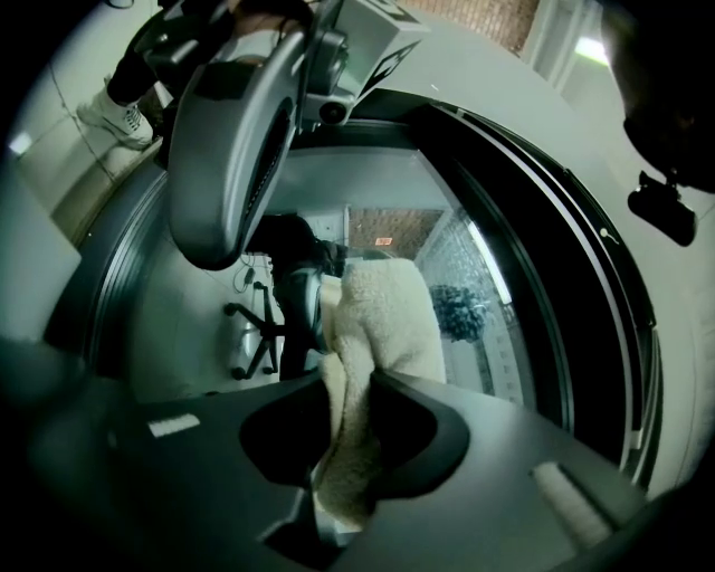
**Depth reading at pixel 427,327 (millimetres)? Answer in a sentence.**
That's 106 mm.

**How far away from the viewer does the cloth sit (millimetres)? Tell me briefly.**
Close to 103 mm.

